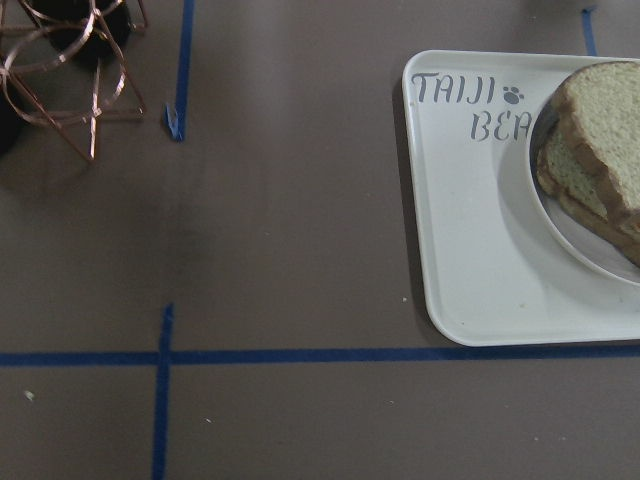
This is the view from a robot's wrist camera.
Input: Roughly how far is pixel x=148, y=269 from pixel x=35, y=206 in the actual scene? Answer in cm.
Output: 10.6 centimetres
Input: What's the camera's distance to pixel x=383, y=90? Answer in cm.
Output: 43.1 centimetres
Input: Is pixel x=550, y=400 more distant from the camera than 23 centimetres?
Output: yes
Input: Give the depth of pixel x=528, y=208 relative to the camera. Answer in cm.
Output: 40.8 centimetres
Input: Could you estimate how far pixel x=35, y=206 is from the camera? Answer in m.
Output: 0.372 metres
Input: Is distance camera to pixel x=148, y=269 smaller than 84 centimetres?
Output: yes
